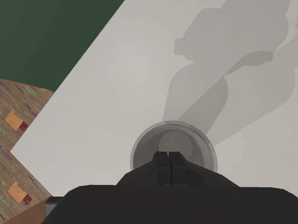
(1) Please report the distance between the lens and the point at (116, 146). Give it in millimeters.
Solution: Around 295 mm.
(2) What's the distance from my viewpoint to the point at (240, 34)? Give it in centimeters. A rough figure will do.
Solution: It's about 27 cm away.
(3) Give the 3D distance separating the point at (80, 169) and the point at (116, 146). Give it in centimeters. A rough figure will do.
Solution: Just about 7 cm.
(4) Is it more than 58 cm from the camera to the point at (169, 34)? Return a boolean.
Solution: false
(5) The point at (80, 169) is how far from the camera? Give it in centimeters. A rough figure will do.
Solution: Depth: 30 cm.
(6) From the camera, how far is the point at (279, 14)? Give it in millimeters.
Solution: That's 265 mm.
